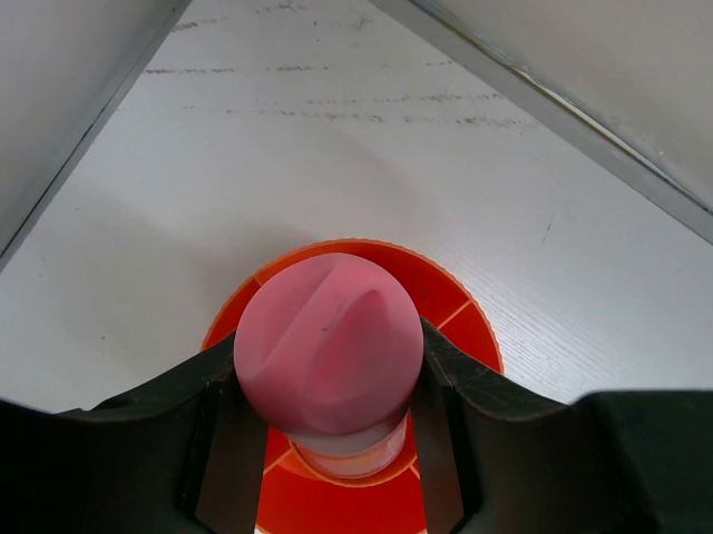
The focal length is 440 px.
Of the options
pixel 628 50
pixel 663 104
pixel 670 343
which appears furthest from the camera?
pixel 670 343

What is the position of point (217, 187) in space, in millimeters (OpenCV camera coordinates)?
(-94, -57, 289)

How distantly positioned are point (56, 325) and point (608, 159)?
40.5cm

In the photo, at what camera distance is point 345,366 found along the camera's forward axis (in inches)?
3.63

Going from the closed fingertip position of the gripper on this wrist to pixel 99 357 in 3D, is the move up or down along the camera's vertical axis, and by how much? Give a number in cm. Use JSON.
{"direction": "down", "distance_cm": 3.8}

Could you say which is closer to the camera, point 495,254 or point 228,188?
point 228,188

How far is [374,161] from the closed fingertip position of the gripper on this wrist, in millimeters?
180

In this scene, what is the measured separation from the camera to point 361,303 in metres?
0.096

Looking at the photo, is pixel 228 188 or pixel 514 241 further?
pixel 514 241

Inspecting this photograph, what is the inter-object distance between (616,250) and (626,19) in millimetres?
154

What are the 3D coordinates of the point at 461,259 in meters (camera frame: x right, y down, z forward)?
(0.072, -0.010, 0.308)

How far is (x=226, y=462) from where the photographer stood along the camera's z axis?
89 mm

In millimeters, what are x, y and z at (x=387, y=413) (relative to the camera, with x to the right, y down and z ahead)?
(6, 29, 91)

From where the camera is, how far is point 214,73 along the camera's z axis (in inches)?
11.42

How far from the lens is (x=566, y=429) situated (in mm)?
41

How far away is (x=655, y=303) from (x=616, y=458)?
1.169ft

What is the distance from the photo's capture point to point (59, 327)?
277mm

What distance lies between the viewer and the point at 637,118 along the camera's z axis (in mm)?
315

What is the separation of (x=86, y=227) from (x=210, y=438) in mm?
257

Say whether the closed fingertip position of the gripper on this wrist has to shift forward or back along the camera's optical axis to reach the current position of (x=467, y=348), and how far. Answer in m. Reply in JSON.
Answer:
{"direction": "forward", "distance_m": 0.061}

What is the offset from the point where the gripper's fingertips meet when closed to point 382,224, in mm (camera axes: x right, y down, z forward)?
(22, -50, 153)

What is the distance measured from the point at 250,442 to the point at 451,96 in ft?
0.913

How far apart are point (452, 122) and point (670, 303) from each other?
0.214 meters

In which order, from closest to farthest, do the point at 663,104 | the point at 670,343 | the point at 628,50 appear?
the point at 628,50, the point at 663,104, the point at 670,343

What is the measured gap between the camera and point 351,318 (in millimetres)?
94

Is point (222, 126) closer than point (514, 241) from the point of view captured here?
Yes

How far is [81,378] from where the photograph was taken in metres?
0.278
